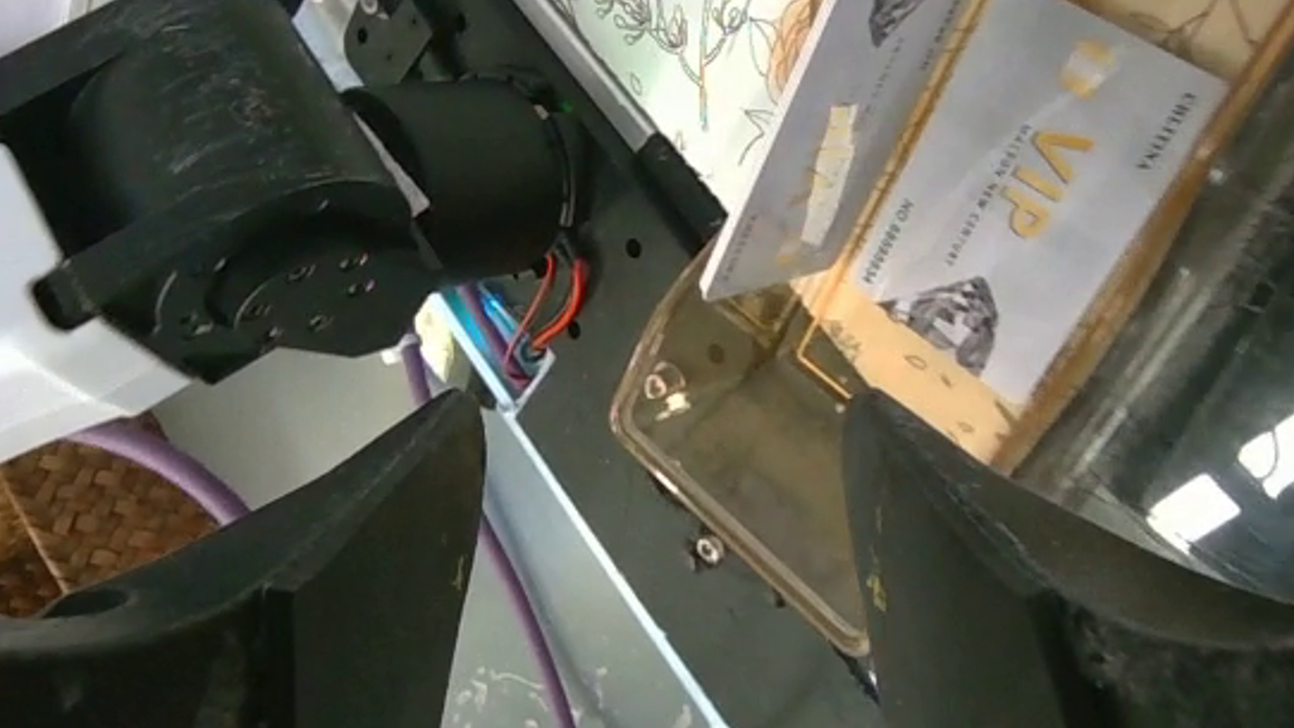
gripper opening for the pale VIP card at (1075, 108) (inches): 2.1
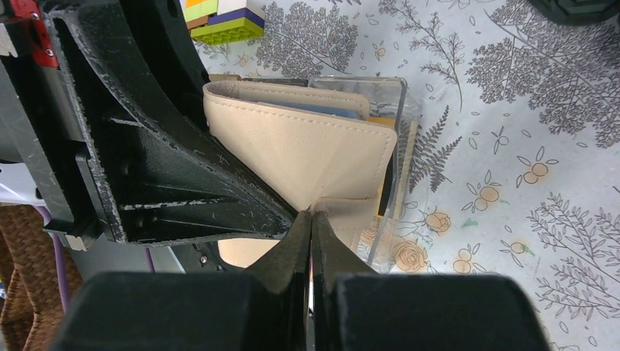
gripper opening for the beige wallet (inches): 2.0
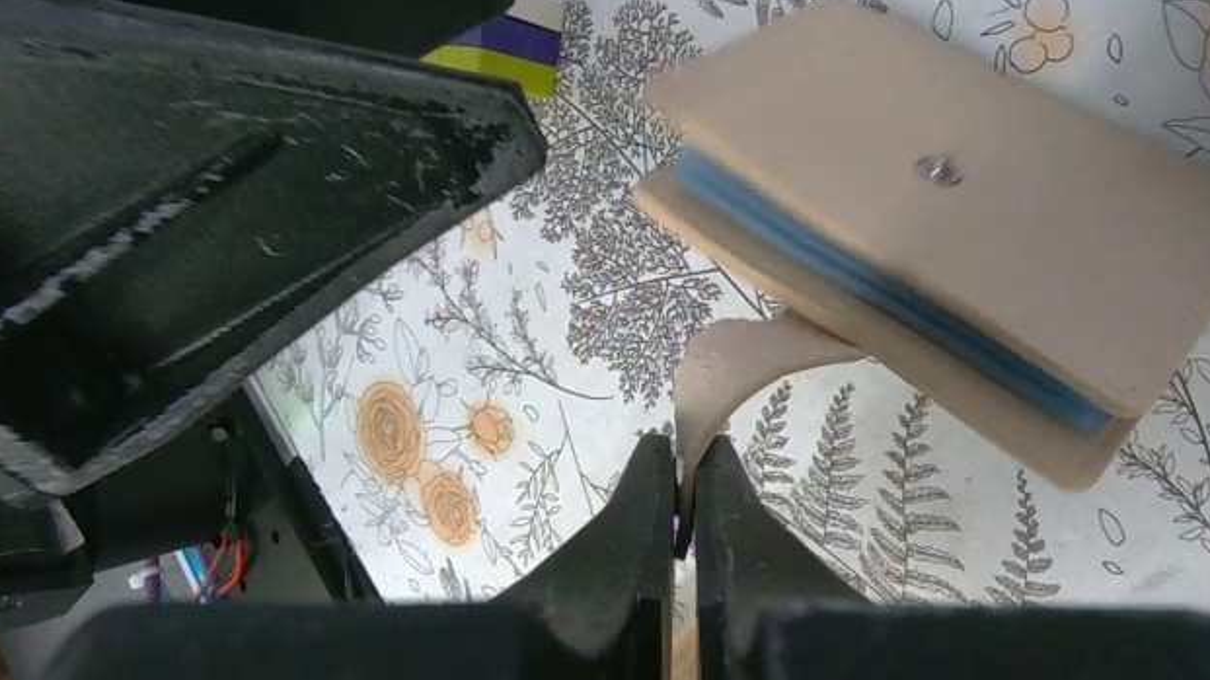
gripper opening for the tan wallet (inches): 4.0
